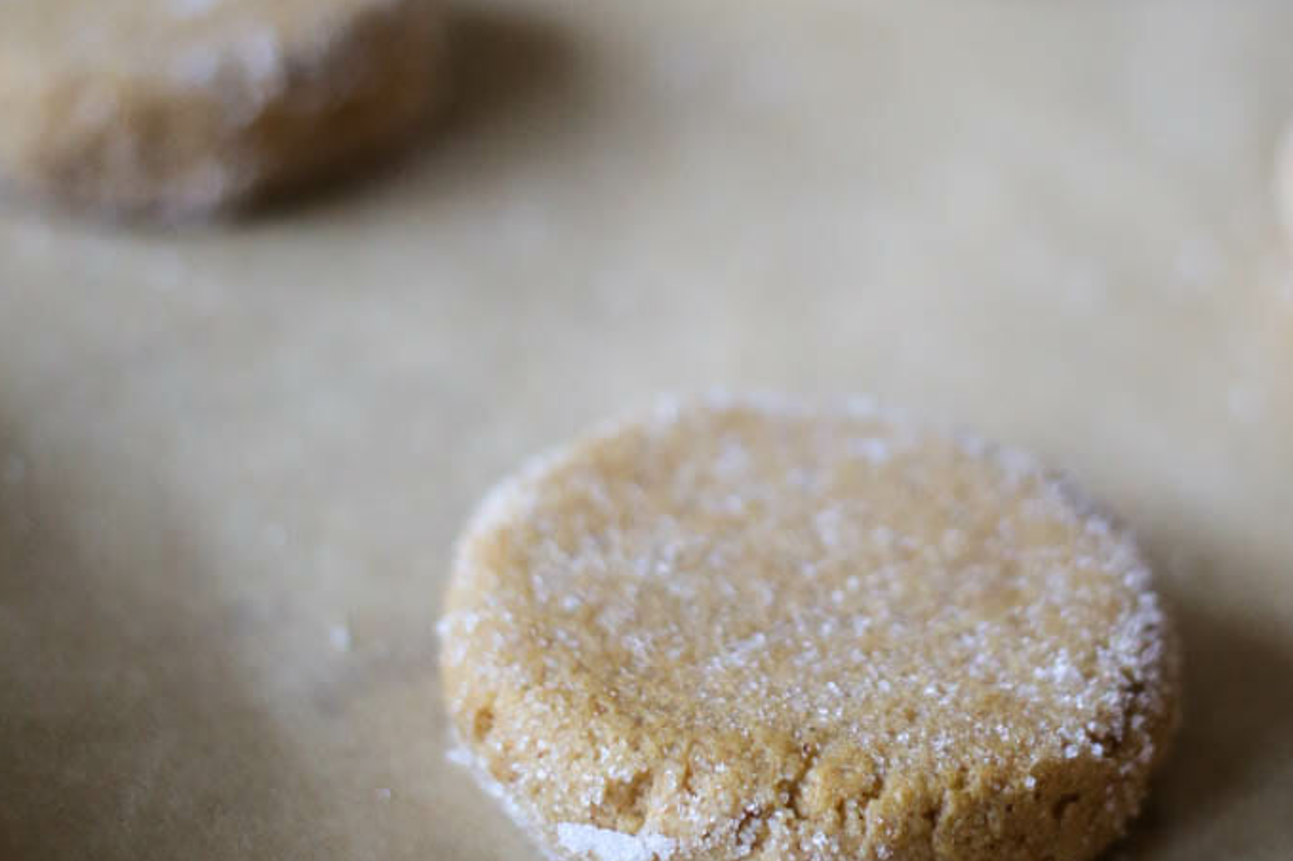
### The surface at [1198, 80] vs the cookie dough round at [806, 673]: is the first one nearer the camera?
no

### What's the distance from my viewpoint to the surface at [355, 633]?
Roughly 329 millimetres from the viewpoint.

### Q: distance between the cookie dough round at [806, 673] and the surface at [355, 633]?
Close to 39 millimetres.

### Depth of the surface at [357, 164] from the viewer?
Looks like 386 millimetres.

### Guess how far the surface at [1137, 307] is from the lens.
Depth: 373 millimetres.

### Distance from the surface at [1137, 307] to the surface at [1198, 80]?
My estimate is 39 millimetres.

